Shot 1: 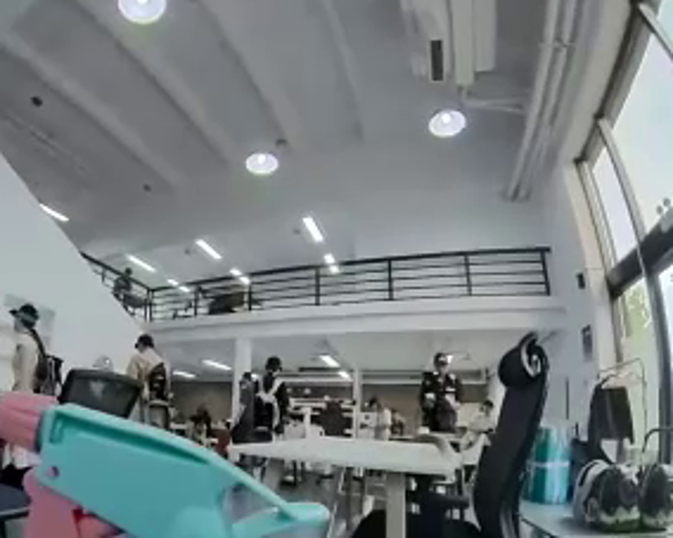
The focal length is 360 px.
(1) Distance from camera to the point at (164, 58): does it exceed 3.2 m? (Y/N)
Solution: Y
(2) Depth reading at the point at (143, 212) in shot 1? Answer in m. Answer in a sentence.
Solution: I'd estimate 7.32 m.
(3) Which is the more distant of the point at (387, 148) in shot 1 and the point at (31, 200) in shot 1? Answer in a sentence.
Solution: That's the point at (387, 148) in shot 1.
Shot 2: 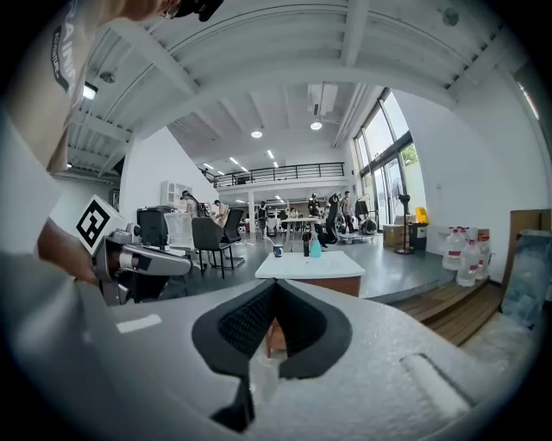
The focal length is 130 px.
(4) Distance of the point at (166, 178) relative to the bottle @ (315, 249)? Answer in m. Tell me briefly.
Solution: Close to 4.02 m.
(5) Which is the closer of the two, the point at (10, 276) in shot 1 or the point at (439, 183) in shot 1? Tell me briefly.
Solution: the point at (10, 276) in shot 1
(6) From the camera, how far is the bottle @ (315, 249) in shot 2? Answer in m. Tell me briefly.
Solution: Approximately 0.92 m.
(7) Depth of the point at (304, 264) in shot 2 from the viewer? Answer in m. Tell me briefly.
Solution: Roughly 0.78 m from the viewpoint.
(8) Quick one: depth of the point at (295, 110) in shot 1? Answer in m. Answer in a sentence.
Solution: The point at (295, 110) in shot 1 sits about 6.12 m away.
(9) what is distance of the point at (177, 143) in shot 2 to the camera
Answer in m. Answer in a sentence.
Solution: I'd estimate 3.07 m.
